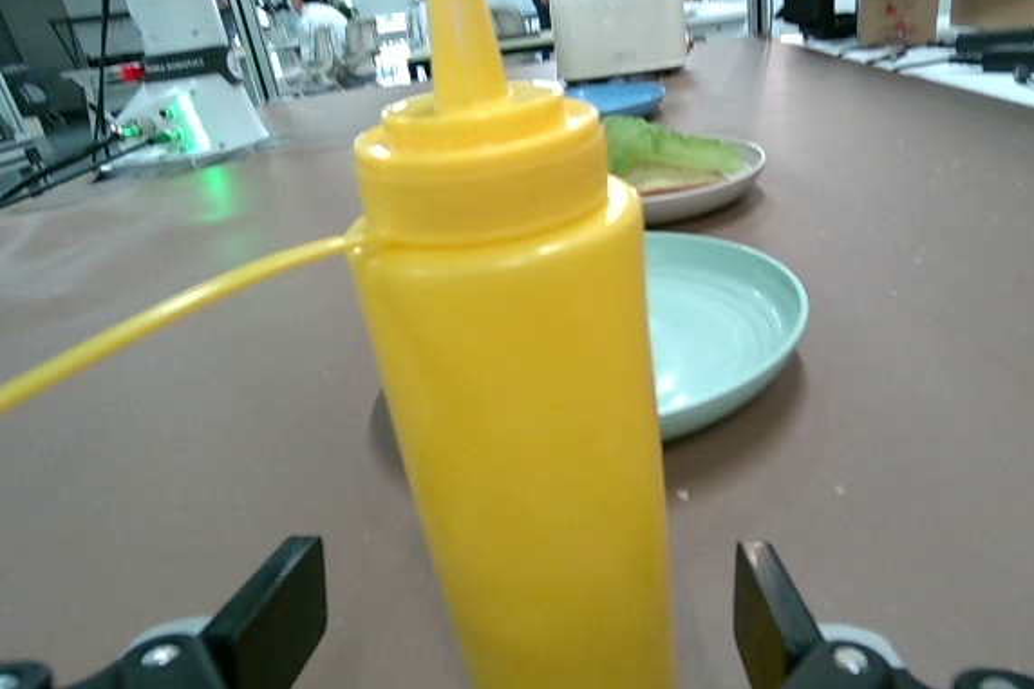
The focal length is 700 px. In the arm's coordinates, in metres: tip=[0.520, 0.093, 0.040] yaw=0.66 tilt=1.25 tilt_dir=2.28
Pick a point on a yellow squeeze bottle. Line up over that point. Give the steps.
Yellow squeeze bottle: pixel (496, 263)
Where the gripper would land: (565, 684)
Gap right in the picture ≈ 0.012 m (measured in the arm's xy plane; from this camera angle, the point appears left of the landing spot)
Gap up in the picture ≈ -0.037 m (measured in the arm's xy plane; from this camera angle, the point appears above the landing spot)
Picture right, in the arm's axes = (cos(yaw), sin(yaw)) = (cos(0.66), sin(0.66)) = (0.790, 0.613)
Picture up, in the arm's axes = (-sin(yaw), cos(yaw)) = (-0.613, 0.790)
Move = gap right * picture right + gap up * picture up = 0.012 * (0.790, 0.613) + (-0.037) * (-0.613, 0.790) = (0.032, -0.022) m
Target = tip + move = (0.520, 0.093) + (0.032, -0.022) = (0.552, 0.071) m
Length of the move = sqrt(0.032^2 + (-0.022)^2) = 0.039 m
Lined up before moving (within 0.02 m)? 0.039 >= 0.02, so no
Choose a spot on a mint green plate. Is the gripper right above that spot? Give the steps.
Mint green plate: pixel (725, 306)
Where the gripper would land: (565, 684)
Gap right in the picture ≈ 0.080 m
Gap up in the picture ≈ 0.195 m
Picture right, in the arm's axes = (cos(yaw), sin(yaw)) = (cos(0.66), sin(0.66)) = (0.790, 0.613)
Picture up, in the arm's axes = (-sin(yaw), cos(yaw)) = (-0.613, 0.790)
Move = gap right * picture right + gap up * picture up = 0.080 * (0.790, 0.613) + 0.195 * (-0.613, 0.790) = (-0.056, 0.203) m
Target = tip + move = (0.520, 0.093) + (-0.056, 0.203) = (0.464, 0.296) m
Length of the move = sqrt((-0.056)^2 + 0.203^2) = 0.211 m
Lined up (within 0.02 m)? 0.211 >= 0.02, so no
